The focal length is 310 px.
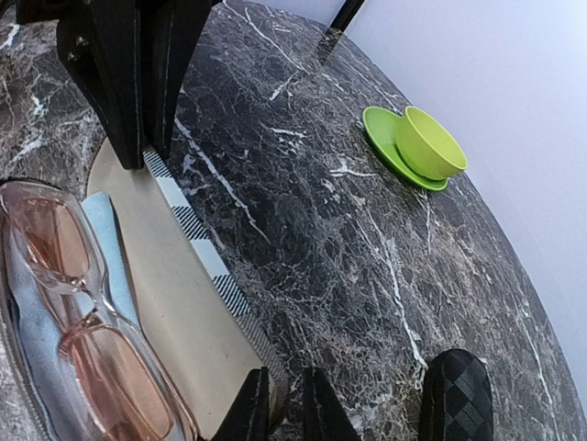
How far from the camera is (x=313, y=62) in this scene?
0.465m

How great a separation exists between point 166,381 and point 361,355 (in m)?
0.141

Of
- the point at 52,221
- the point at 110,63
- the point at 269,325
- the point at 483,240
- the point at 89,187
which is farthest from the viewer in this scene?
the point at 483,240

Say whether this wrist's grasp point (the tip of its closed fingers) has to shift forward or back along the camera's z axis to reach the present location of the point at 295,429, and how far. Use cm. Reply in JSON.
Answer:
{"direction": "back", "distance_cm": 3.3}

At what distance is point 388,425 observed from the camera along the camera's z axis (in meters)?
0.178

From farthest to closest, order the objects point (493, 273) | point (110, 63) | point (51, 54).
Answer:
point (493, 273)
point (51, 54)
point (110, 63)

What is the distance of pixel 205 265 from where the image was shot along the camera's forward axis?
0.096 m

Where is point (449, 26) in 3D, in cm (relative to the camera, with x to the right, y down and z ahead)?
(34.0, -40.1, 49.9)

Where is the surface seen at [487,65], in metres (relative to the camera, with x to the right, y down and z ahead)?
(0.383, -0.293, 0.458)

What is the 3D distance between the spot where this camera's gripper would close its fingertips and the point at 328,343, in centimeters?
11.2

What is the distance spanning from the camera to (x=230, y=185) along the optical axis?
0.236 m

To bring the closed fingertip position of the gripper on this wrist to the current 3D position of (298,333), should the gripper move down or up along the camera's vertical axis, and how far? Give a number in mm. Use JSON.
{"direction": "down", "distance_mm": 20}

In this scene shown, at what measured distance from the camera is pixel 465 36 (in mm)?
478

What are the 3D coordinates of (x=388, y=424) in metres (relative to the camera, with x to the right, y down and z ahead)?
(0.072, 0.140, 0.179)

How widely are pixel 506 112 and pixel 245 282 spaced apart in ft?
1.804

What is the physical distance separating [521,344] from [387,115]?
0.375 m

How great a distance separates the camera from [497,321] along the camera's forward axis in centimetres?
30.7

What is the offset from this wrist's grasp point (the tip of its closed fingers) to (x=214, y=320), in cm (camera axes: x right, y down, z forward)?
(-2.3, -2.1, 0.1)

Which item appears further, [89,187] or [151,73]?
[89,187]

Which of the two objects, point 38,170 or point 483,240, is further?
point 483,240

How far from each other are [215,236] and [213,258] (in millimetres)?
112

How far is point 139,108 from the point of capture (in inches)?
4.53

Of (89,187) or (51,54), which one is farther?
(51,54)

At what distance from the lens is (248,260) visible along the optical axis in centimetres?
20.7

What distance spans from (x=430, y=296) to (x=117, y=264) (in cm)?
26.4

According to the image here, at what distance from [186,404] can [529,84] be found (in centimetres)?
63.9

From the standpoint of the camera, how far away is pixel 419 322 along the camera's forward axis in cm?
24.7
